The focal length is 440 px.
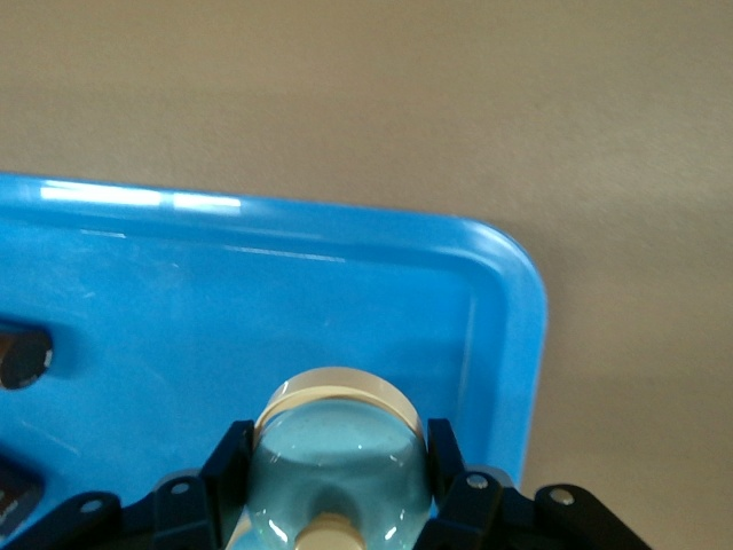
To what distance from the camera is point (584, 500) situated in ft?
0.34

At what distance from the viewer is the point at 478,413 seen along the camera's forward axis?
0.19 metres

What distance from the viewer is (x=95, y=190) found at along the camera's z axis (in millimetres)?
175

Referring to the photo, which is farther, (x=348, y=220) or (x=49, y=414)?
(x=49, y=414)

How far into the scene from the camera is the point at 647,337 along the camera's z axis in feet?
0.62

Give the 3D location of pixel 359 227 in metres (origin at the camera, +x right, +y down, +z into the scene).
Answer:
(-0.004, -0.018, 0.166)

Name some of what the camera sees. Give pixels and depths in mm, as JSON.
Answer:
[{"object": "bell", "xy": [338, 460], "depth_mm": 118}]

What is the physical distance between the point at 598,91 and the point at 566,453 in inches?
6.24

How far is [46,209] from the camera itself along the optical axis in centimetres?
18.3

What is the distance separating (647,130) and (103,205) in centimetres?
22.2

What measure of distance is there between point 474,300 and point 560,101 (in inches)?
3.54

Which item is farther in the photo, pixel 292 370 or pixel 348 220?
pixel 292 370

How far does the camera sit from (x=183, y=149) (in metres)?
0.20

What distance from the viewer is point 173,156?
20.5cm

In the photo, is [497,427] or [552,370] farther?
[552,370]

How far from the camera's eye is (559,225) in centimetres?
18.8

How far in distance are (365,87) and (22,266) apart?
191mm

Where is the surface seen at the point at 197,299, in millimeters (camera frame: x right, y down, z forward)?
(-82, 11, 212)
